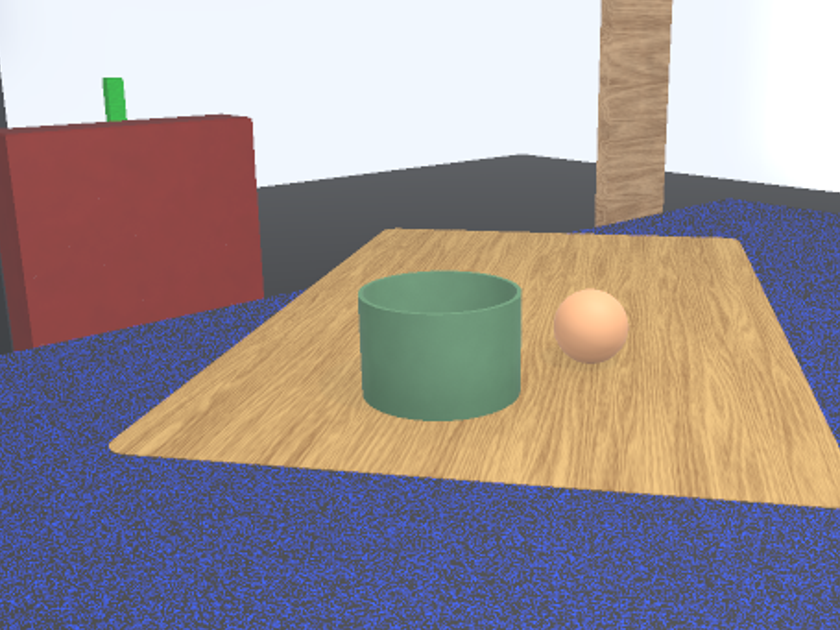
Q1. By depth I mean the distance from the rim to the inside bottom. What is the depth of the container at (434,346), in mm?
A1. 67

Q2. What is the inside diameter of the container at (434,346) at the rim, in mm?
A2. 107

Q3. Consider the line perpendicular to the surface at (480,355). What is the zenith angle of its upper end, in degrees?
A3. 89

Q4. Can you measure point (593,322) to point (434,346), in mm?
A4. 144

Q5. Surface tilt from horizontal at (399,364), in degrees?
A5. 89

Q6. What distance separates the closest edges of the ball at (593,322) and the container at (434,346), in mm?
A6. 42

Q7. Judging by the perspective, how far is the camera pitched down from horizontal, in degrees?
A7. 17

